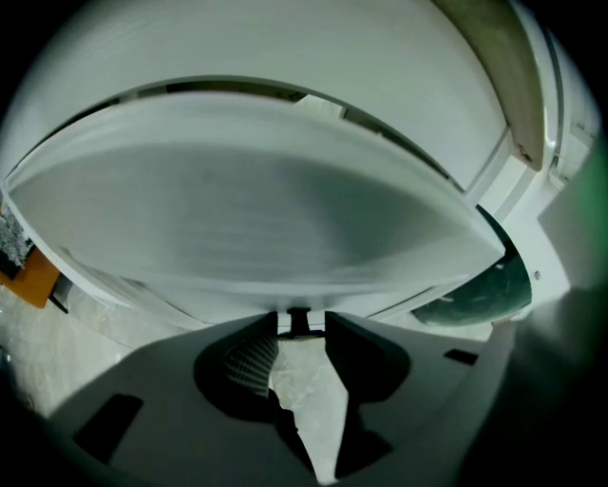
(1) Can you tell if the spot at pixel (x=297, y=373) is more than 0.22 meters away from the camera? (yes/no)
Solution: yes
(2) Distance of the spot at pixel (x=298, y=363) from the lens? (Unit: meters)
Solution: Roughly 0.46 meters.
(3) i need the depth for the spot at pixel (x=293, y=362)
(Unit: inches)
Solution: It's 18 inches away.
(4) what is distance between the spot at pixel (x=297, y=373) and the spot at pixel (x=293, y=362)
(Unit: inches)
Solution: Just about 2 inches.
